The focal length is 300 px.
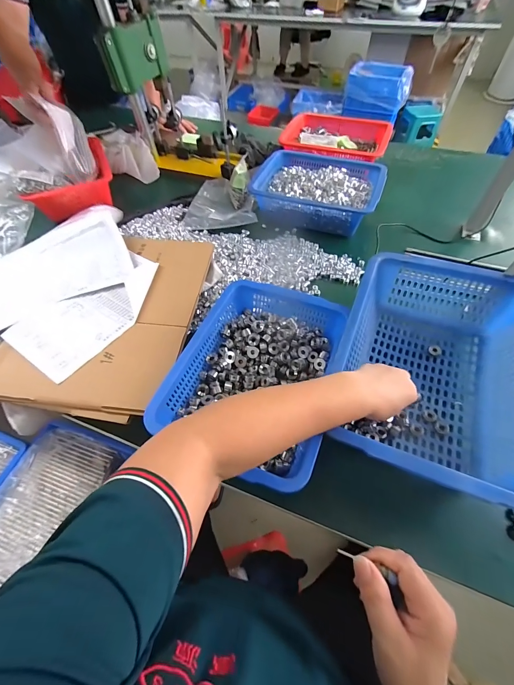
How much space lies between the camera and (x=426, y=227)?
794 mm

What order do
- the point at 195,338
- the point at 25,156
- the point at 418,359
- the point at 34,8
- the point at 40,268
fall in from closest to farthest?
1. the point at 195,338
2. the point at 418,359
3. the point at 40,268
4. the point at 25,156
5. the point at 34,8

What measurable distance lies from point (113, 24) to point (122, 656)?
110.7cm

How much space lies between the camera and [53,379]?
0.465m

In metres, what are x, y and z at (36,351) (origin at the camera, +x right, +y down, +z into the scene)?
(-0.370, 0.015, 0.501)

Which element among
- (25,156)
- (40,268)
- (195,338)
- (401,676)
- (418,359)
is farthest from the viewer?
(25,156)

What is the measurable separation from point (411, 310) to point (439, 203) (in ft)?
1.492

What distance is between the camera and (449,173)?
3.013ft

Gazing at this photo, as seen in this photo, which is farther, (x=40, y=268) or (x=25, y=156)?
(x=25, y=156)

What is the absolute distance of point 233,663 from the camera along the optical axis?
0.670 ft

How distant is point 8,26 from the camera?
755 mm

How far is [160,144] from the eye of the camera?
0.958 metres

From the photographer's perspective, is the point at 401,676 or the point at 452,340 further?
the point at 452,340

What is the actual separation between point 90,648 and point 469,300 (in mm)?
628

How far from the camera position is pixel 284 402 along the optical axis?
0.309 metres

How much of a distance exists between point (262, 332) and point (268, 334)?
0.011 m

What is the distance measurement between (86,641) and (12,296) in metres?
0.661

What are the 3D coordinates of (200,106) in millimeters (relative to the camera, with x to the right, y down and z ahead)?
(-269, -1119, 1408)

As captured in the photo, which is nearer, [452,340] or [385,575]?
[385,575]

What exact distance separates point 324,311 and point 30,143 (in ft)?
2.766

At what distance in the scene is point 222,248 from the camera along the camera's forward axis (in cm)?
72.2

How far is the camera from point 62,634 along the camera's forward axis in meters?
0.142

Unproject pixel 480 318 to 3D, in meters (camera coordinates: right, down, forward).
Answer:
(0.398, -0.043, 0.530)
